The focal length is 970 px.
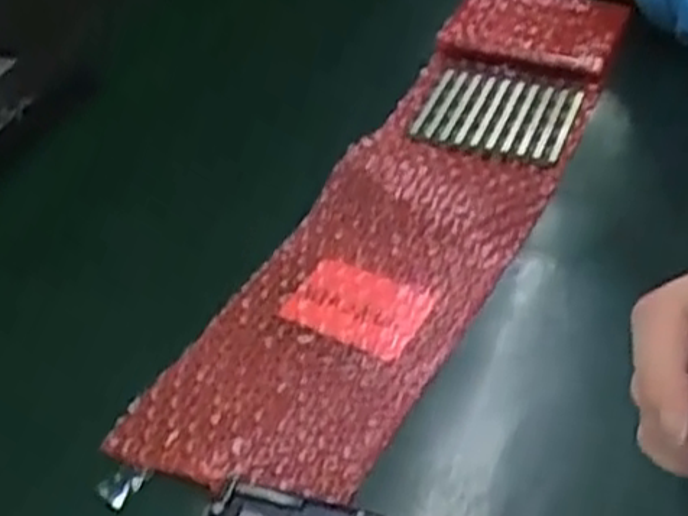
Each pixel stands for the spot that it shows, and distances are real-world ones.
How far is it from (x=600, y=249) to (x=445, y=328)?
0.12 meters

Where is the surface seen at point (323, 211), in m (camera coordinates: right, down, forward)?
(-0.012, -0.027, 0.567)

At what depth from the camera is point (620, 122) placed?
63.1 centimetres

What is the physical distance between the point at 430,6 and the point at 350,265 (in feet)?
1.76

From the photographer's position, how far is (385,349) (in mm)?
487

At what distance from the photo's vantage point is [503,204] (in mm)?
562

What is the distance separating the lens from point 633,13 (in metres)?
0.69

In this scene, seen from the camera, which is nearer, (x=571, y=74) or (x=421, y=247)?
(x=421, y=247)

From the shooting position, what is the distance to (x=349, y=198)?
56.9 centimetres

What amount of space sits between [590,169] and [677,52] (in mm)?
144

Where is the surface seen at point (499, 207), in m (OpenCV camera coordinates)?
(0.090, -0.029, 0.559)

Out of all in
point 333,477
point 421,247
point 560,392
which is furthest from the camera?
point 421,247

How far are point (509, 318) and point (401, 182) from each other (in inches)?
4.51

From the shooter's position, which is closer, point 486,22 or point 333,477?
point 333,477

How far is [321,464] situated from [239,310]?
0.11 meters

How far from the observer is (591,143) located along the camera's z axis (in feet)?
2.00

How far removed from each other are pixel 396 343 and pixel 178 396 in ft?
0.36

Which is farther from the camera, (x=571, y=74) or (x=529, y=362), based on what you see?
(x=571, y=74)

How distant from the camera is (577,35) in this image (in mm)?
712

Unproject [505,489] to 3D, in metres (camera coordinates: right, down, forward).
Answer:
(0.072, 0.103, 0.431)

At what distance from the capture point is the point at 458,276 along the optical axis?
0.53 m

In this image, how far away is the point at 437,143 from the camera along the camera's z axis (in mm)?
619

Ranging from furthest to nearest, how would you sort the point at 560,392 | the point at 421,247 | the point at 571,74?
the point at 571,74 → the point at 421,247 → the point at 560,392
